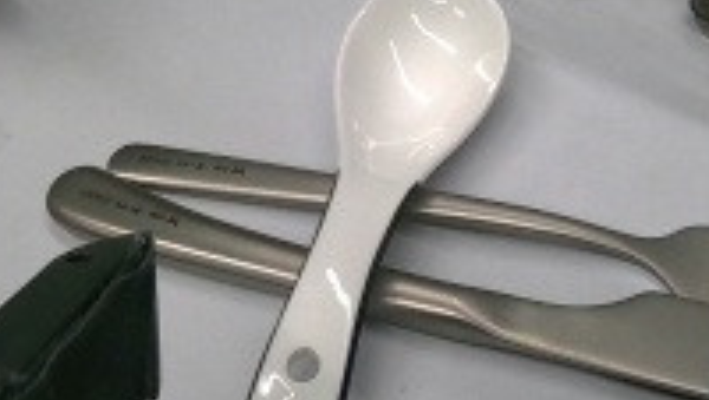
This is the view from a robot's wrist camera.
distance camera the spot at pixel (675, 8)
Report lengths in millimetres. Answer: 215
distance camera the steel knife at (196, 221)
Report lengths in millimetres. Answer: 173
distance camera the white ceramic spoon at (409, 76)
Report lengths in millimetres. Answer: 187
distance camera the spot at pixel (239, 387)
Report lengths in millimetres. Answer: 148
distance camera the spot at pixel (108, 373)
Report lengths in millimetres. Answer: 76
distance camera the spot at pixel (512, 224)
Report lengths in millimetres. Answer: 164
